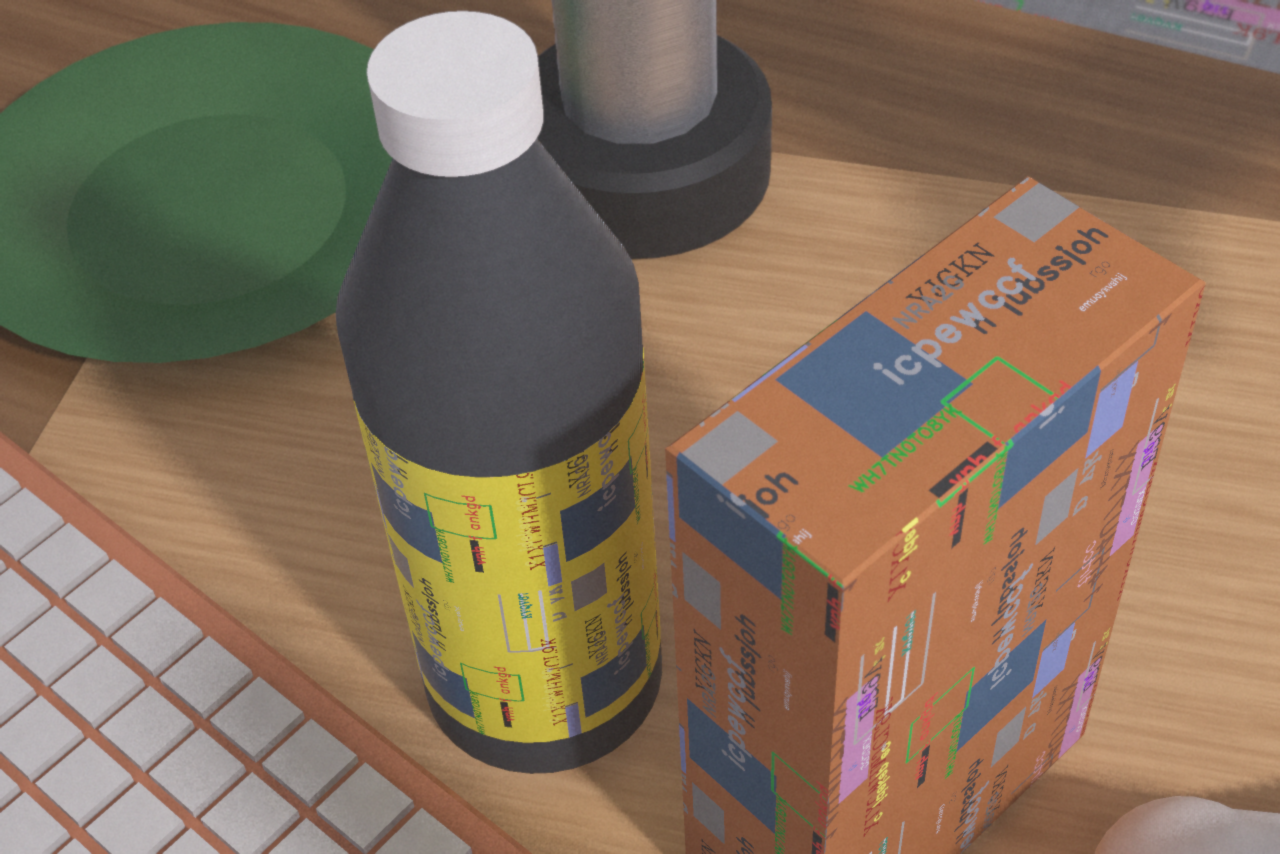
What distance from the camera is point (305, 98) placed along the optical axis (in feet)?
2.006

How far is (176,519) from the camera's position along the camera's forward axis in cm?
50.9

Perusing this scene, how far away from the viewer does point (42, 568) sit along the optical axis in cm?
47.8

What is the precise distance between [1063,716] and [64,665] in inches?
9.62

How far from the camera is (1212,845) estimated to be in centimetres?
38.6

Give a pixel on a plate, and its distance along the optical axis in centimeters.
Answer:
[187,192], 59.0 centimeters

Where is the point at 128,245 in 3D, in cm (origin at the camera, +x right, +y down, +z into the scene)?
(-16.0, -5.7, 57.6)

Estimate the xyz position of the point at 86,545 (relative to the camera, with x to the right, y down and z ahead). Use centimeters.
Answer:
(-14.5, 3.1, 48.3)

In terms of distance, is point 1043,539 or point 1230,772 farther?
point 1230,772

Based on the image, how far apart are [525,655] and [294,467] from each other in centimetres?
13.5

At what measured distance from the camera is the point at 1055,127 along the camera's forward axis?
0.600m

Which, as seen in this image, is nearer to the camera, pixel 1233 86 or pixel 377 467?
pixel 377 467

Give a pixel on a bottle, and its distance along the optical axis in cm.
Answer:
[503, 408], 34.9 cm

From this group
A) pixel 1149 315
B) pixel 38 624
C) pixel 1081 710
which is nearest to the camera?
pixel 1149 315

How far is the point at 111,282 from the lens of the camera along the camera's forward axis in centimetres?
56.5

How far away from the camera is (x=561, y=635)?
40.9 centimetres

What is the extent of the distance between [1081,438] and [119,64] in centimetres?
40.3

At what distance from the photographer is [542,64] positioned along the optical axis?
57.6 cm

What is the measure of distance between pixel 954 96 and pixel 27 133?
0.305m
